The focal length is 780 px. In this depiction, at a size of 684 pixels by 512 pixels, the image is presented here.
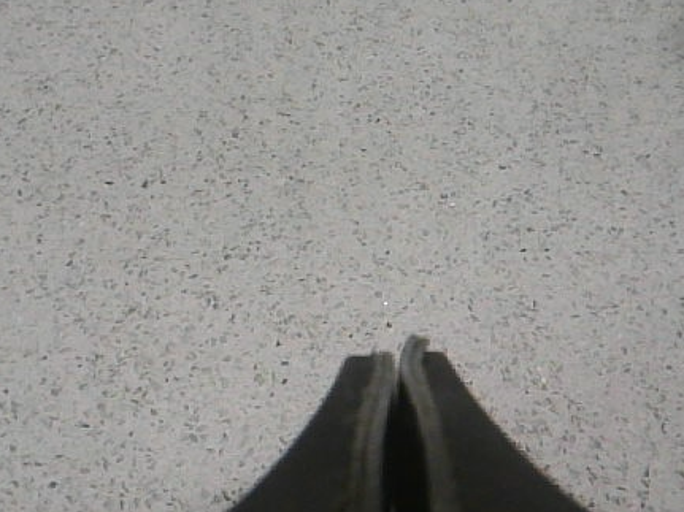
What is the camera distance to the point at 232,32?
379 mm

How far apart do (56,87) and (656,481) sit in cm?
29.3

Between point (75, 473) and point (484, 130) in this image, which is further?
point (484, 130)

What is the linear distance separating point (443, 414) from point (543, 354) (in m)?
0.202

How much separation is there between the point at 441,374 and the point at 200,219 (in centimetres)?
22.2

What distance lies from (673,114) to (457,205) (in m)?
0.122

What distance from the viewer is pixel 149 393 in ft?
0.905

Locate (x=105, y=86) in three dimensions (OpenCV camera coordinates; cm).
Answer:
(-10.6, -7.6, 35.6)

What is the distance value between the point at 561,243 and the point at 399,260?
0.068m

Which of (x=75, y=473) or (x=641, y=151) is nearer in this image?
(x=75, y=473)

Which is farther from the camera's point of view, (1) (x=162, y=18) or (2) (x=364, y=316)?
(1) (x=162, y=18)

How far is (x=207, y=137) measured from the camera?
34.1 cm

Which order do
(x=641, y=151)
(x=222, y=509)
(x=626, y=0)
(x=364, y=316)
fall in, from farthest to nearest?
1. (x=626, y=0)
2. (x=641, y=151)
3. (x=364, y=316)
4. (x=222, y=509)

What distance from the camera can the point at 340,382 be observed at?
10.8cm

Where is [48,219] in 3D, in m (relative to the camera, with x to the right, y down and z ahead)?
(-0.115, -0.015, 0.315)

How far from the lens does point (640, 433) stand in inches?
10.67

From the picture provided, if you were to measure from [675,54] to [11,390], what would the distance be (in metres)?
0.333

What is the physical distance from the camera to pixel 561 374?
11.13 inches

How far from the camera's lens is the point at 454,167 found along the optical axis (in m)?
0.336

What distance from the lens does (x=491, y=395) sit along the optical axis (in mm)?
278

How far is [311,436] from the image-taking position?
0.092 metres

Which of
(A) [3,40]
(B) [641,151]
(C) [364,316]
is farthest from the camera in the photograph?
(A) [3,40]

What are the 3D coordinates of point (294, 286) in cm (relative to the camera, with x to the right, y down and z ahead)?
(-1.8, 1.1, 30.1)
